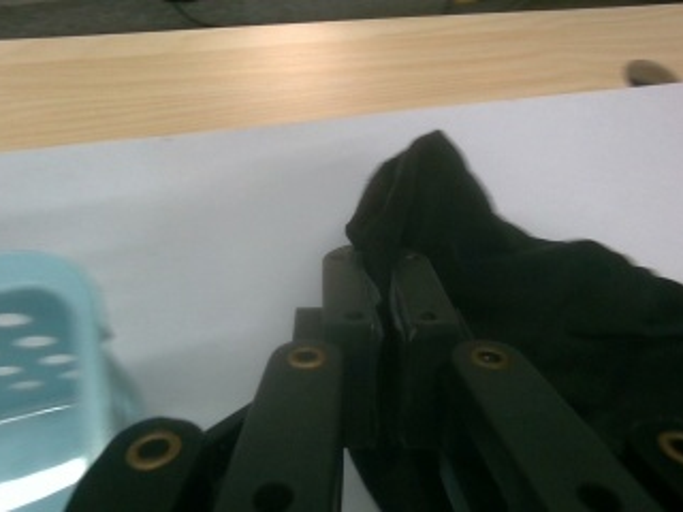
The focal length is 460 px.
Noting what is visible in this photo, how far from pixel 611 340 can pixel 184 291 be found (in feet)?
0.564

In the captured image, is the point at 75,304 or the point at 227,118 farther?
the point at 227,118

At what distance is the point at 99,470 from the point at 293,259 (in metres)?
0.161

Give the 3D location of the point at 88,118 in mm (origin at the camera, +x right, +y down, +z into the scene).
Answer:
(-136, -74, 242)

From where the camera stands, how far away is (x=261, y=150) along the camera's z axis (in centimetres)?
23.1

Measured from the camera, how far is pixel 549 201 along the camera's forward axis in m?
0.251

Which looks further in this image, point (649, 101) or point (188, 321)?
point (649, 101)

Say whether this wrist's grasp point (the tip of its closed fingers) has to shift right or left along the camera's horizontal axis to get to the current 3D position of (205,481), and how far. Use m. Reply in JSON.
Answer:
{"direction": "left", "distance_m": 0.022}

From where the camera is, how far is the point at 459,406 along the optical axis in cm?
6.7

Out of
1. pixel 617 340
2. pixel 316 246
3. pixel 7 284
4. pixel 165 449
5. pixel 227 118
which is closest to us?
pixel 165 449

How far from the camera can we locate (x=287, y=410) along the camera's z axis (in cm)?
5.8

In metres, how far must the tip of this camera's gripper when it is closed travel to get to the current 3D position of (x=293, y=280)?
0.095

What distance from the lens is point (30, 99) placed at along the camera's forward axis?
0.791 ft

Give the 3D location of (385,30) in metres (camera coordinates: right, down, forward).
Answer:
(0.030, -0.155, 0.319)

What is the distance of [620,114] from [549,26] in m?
0.105

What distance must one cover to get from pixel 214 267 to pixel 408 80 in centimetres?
18.4

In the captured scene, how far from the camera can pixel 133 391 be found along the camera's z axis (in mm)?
173

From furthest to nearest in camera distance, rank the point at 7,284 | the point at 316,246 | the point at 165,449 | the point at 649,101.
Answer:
1. the point at 649,101
2. the point at 316,246
3. the point at 7,284
4. the point at 165,449

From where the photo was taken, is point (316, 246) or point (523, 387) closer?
point (523, 387)

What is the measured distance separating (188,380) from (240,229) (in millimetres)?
70

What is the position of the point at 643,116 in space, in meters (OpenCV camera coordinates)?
(0.190, -0.088, 0.297)

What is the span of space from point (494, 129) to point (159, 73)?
7.75 inches

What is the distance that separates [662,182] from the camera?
0.273 m

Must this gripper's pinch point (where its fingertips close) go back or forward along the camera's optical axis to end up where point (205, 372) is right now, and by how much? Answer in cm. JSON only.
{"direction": "forward", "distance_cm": 6.8}

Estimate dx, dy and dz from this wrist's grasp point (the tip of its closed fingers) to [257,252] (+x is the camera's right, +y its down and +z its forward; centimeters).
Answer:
(-4.4, -0.9, 9.4)

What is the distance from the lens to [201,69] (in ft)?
0.898

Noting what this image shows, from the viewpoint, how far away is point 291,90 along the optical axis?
28.0 centimetres
